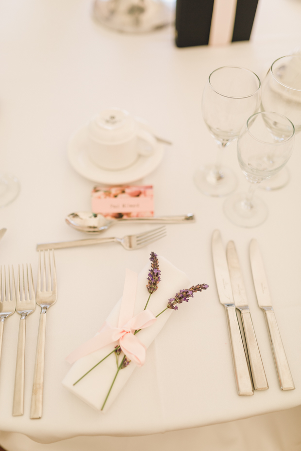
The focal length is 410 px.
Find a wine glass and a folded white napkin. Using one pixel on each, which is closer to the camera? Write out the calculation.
Wine glass: at (226, 121), depth ~ 55.2 cm
Folded white napkin: at (146, 335), depth ~ 47.0 cm
Compare the depths: 47.0 < 55.2
Closer to the camera: folded white napkin
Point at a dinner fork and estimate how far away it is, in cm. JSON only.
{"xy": [44, 304], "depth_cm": 50.8}
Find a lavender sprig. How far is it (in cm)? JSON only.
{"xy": [151, 289], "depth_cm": 48.8}
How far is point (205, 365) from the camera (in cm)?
47.1
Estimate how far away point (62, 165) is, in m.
0.67
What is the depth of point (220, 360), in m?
0.47
